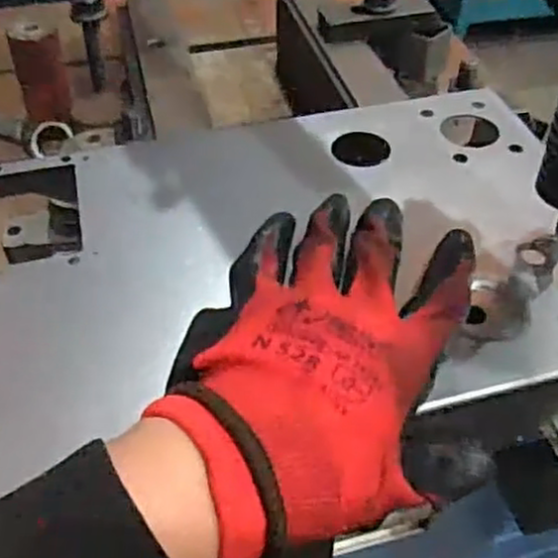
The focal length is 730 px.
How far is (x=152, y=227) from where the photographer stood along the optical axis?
0.351 metres

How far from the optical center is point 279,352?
259mm

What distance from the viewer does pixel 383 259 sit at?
29.5 centimetres

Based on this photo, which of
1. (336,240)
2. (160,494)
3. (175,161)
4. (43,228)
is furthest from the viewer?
(43,228)

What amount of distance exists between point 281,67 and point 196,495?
1.753 ft

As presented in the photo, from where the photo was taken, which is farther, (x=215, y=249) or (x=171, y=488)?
(x=215, y=249)

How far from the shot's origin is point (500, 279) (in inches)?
12.80

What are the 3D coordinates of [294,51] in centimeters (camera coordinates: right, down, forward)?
(1.5, -21.8, 67.6)

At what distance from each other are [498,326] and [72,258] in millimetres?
194

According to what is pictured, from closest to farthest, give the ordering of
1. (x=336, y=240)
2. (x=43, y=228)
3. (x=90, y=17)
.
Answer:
(x=336, y=240)
(x=43, y=228)
(x=90, y=17)

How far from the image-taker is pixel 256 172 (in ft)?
1.251

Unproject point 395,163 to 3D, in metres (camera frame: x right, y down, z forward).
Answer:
(0.063, -0.063, 0.386)

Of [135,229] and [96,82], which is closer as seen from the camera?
[135,229]

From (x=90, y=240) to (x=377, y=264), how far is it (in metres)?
0.139

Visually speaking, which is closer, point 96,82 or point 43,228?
point 43,228

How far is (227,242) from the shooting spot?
13.59 inches

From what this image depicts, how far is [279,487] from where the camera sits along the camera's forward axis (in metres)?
0.223

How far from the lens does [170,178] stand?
37.8cm

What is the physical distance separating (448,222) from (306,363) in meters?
0.134

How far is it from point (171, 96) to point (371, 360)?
320 millimetres

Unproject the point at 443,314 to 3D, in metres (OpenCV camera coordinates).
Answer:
(0.066, 0.014, 0.291)

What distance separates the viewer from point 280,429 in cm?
23.2
